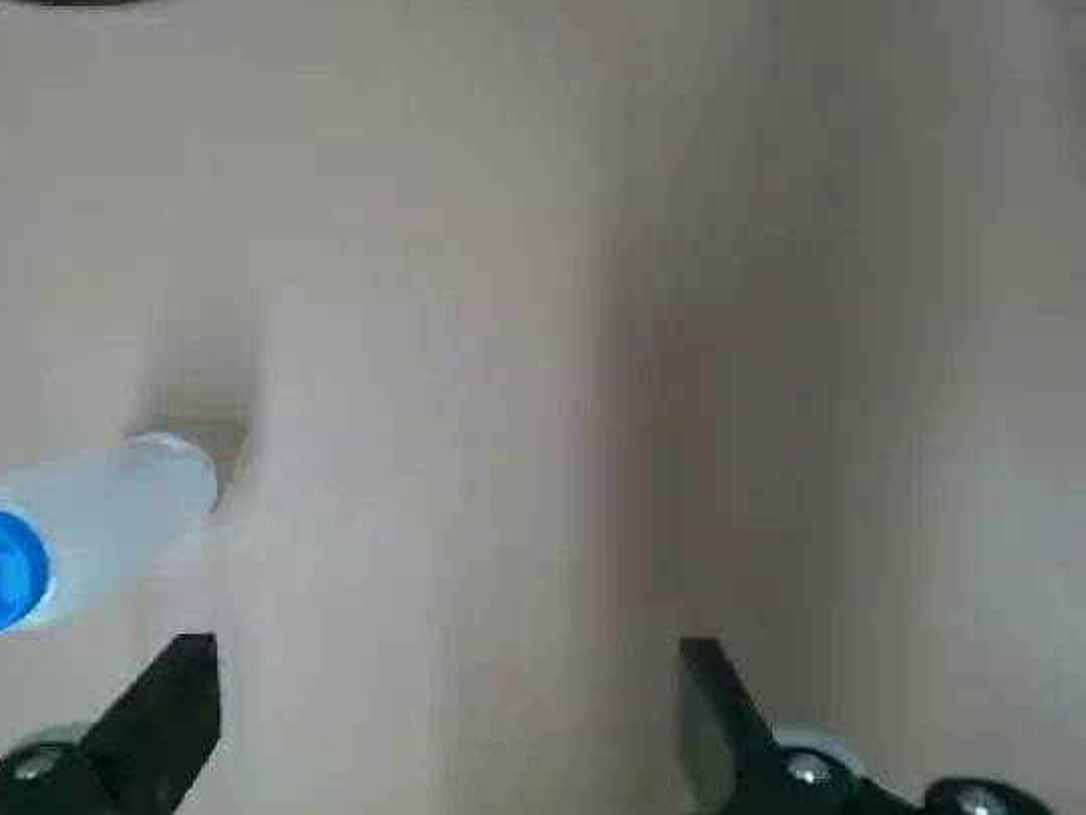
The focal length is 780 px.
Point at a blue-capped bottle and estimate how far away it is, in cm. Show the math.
Position in the image: (55, 536)
Endpoints: (22, 474), (87, 604)
Apparent size = sqrt((87 - 22)^2 + (604 - 474)^2) = 145 px
Real size: about 8.5 cm
Distance = focal length * real size / apparent size = 780 * 8.5 / 145 = 45.7 cm
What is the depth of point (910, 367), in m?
0.642
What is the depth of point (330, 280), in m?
0.623
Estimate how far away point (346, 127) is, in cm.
61.5
